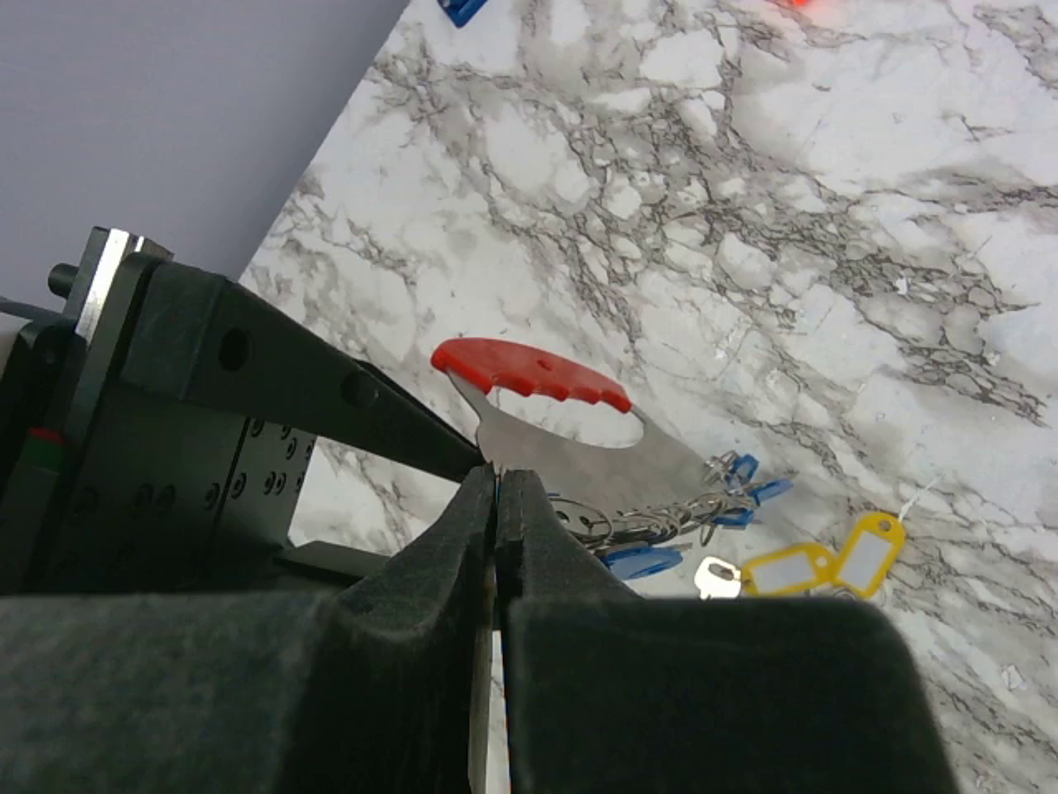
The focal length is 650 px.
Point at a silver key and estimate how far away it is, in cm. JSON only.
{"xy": [718, 579], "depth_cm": 35.8}
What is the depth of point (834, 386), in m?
0.345
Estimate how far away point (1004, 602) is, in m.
0.297
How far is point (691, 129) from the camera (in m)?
0.406
